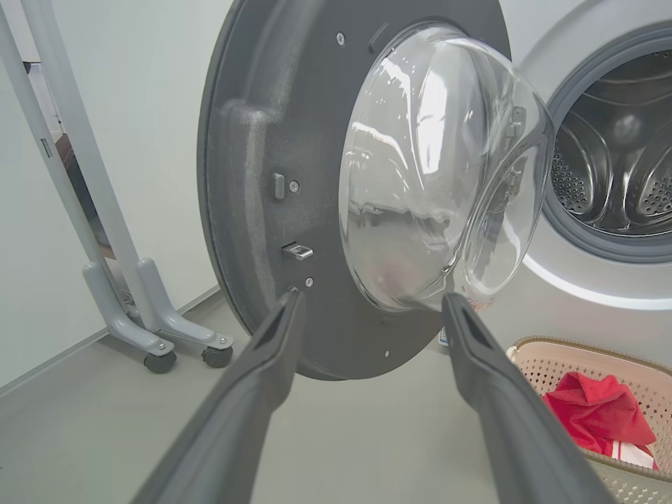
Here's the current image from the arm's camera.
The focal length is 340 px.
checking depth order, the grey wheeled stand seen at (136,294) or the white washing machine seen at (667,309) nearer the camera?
Pretty sure it's the white washing machine.
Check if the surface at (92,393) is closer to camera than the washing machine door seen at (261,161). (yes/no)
No.
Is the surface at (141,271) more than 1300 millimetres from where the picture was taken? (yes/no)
No.
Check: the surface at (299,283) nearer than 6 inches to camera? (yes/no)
No.
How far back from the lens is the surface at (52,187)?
I'd estimate 70.4 centimetres.
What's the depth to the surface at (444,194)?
27.3 centimetres.
